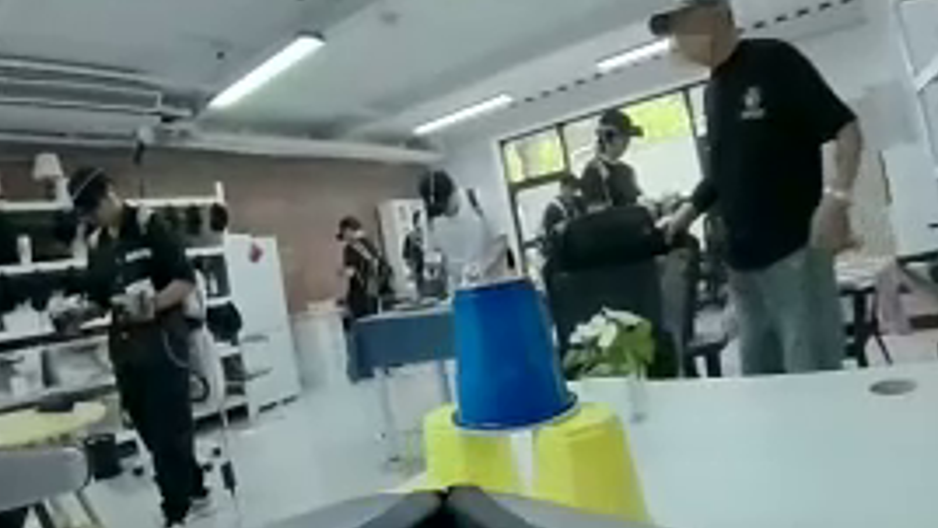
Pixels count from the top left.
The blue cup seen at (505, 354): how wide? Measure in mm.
54 millimeters
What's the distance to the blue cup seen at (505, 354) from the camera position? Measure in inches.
11.0 inches
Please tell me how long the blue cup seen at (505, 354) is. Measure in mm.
78 millimeters
